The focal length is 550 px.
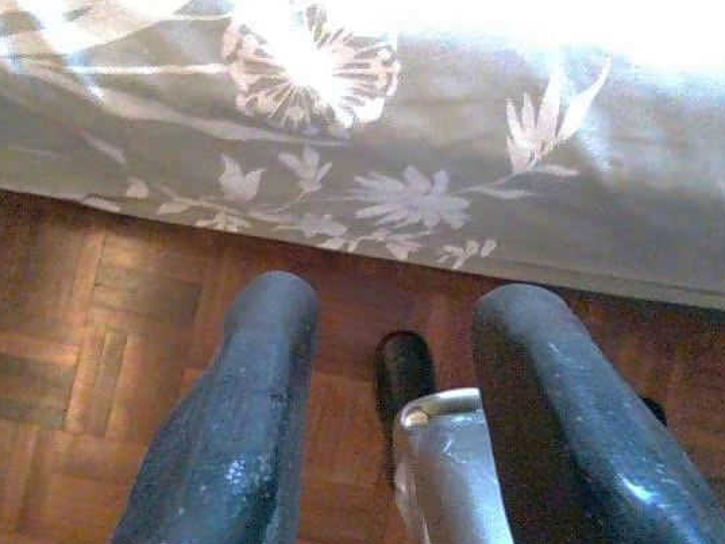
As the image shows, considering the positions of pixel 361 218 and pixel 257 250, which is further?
pixel 257 250

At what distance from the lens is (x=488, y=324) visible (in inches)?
3.94

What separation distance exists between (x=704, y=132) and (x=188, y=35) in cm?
25.2

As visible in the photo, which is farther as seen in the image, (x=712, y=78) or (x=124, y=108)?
(x=124, y=108)

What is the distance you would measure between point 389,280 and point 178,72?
1.390 feet

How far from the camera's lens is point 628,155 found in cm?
28.4

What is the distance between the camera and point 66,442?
0.635m

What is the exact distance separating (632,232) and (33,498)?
69.2cm

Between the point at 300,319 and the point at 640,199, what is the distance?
0.291 meters

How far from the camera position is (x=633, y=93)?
25.5 cm

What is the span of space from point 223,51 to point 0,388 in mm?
573

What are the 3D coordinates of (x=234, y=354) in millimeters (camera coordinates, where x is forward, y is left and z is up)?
(71, 17, -11)

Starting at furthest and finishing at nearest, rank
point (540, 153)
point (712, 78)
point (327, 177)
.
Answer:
point (327, 177) > point (540, 153) > point (712, 78)

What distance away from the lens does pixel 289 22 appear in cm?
24.5

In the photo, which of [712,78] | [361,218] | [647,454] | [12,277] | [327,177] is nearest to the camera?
[647,454]

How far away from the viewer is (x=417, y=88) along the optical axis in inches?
10.36

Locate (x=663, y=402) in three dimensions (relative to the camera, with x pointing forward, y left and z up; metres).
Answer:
(0.675, -0.376, -0.164)

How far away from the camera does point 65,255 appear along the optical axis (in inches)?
25.09

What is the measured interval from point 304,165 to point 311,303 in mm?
254

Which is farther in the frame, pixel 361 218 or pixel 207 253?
pixel 207 253

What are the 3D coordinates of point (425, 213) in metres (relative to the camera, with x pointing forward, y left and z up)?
(0.385, -0.044, 0.041)

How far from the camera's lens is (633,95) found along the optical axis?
256mm

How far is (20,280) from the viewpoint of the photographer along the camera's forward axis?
633mm
